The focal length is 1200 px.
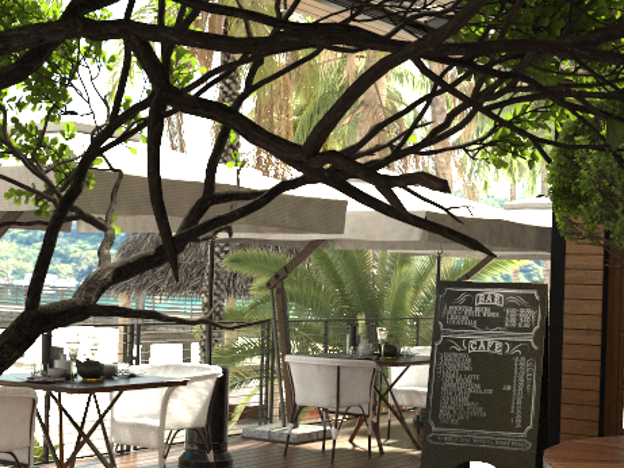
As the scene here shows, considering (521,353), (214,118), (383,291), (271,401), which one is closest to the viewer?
(214,118)

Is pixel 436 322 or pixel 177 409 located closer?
pixel 177 409

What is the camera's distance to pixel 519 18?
213 cm

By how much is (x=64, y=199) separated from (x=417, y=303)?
48.6ft

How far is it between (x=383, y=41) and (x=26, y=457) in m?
6.14

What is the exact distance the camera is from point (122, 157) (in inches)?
248

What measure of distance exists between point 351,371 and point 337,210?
6.75ft

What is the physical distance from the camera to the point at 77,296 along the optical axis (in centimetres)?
188

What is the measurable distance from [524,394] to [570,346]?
1.54 metres

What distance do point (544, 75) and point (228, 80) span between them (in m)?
15.0

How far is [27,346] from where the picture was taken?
1.77 m

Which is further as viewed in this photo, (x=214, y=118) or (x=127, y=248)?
(x=127, y=248)

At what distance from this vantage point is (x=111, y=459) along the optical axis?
7070mm

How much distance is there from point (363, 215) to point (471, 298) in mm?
964

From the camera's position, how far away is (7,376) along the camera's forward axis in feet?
23.0

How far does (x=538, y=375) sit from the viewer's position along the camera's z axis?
7999 mm

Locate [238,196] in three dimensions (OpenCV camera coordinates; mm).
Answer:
(-136, -69, 2233)

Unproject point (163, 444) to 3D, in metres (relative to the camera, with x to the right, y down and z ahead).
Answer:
(-0.91, 1.29, 7.32)

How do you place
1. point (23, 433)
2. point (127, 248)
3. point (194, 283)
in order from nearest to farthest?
1. point (23, 433)
2. point (194, 283)
3. point (127, 248)

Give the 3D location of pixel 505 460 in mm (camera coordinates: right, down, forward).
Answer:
(1280, 1500, 7890)

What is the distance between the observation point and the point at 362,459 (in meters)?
9.16

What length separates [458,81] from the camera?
6.41ft

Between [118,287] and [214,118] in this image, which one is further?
[118,287]
